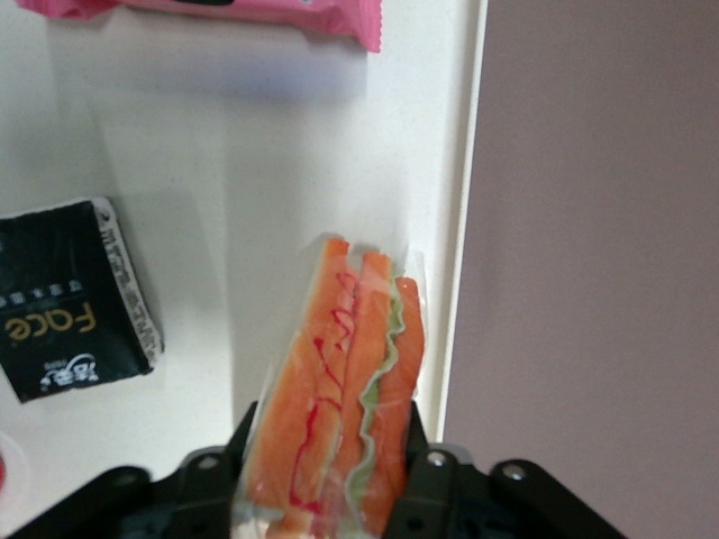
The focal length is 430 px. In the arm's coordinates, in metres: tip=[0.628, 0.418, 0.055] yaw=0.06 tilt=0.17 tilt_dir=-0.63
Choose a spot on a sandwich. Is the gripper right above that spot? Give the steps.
Sandwich: pixel (343, 383)
Where the gripper would land: (337, 418)
Offset right in the picture: about 0.001 m
Offset up in the picture: about 0.022 m
Picture right, in the arm's axes = (cos(yaw), sin(yaw)) = (cos(0.06), sin(0.06)) = (0.998, 0.060)
Picture up, in the arm's axes = (-sin(yaw), cos(yaw)) = (-0.060, 0.998)
Move = offset right * picture right + offset up * picture up = 0.001 * (0.998, 0.060) + 0.022 * (-0.060, 0.998) = (0.000, 0.022) m
New position = tip + move = (0.628, 0.418) + (0.000, 0.022) = (0.628, 0.440) m
Length of the move = sqrt(0.000^2 + 0.022^2) = 0.022 m
Lined up (within 0.02 m)? 0.022 >= 0.02, so no
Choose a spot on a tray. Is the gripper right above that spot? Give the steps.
Tray: pixel (225, 168)
Where the gripper would land: (337, 418)
Offset right in the picture: about -0.041 m
Offset up in the picture: about 0.088 m
Picture right, in the arm's axes = (cos(yaw), sin(yaw)) = (cos(0.06), sin(0.06)) = (0.998, 0.060)
Picture up, in the arm's axes = (-sin(yaw), cos(yaw)) = (-0.060, 0.998)
Move = offset right * picture right + offset up * picture up = -0.041 * (0.998, 0.060) + 0.088 * (-0.060, 0.998) = (-0.046, 0.085) m
New position = tip + move = (0.628, 0.418) + (-0.046, 0.085) = (0.582, 0.503) m
Length of the move = sqrt((-0.046)^2 + 0.085^2) = 0.097 m
Lined up (within 0.02 m)? 0.097 >= 0.02, so no
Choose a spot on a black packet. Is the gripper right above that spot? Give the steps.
Black packet: pixel (67, 299)
Where the gripper would land: (337, 418)
Offset right in the picture: about -0.098 m
Offset up in the picture: about 0.042 m
Picture right, in the arm's axes = (cos(yaw), sin(yaw)) = (cos(0.06), sin(0.06)) = (0.998, 0.060)
Picture up, in the arm's axes = (-sin(yaw), cos(yaw)) = (-0.060, 0.998)
Move = offset right * picture right + offset up * picture up = -0.098 * (0.998, 0.060) + 0.042 * (-0.060, 0.998) = (-0.100, 0.036) m
New position = tip + move = (0.628, 0.418) + (-0.100, 0.036) = (0.528, 0.454) m
Length of the move = sqrt((-0.100)^2 + 0.036^2) = 0.106 m
Lined up (within 0.02 m)? 0.106 >= 0.02, so no
